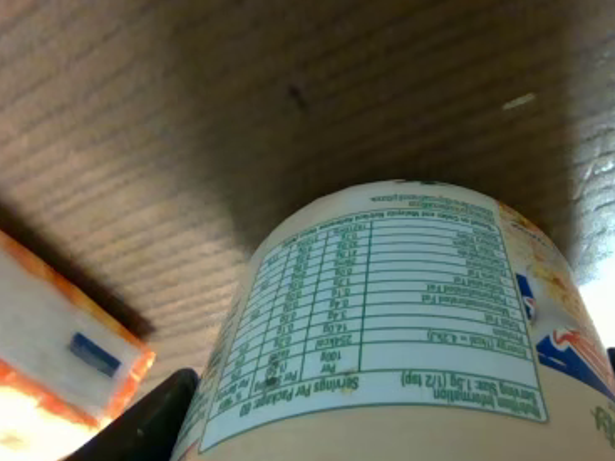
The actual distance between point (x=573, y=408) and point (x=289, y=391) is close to 32 mm.
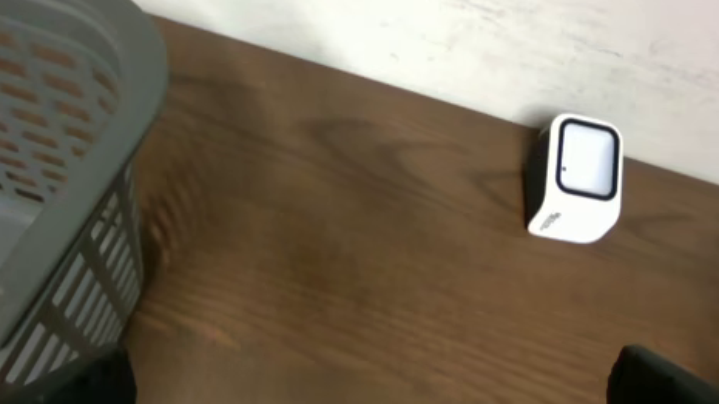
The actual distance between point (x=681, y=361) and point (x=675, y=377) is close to 554 mm.
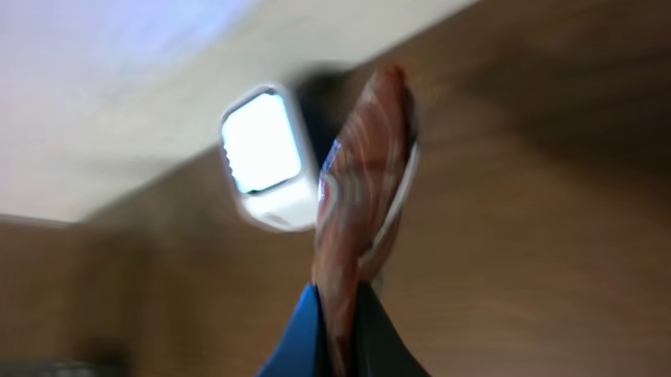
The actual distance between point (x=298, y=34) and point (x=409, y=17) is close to 101 mm.
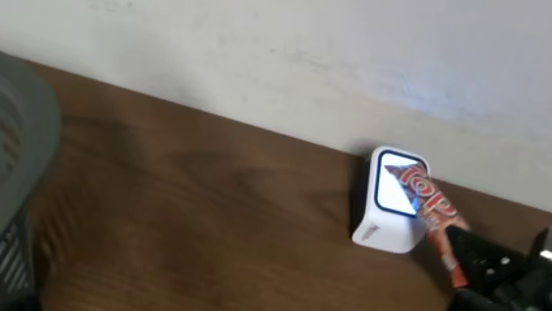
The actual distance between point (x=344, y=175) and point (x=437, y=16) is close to 261 mm.
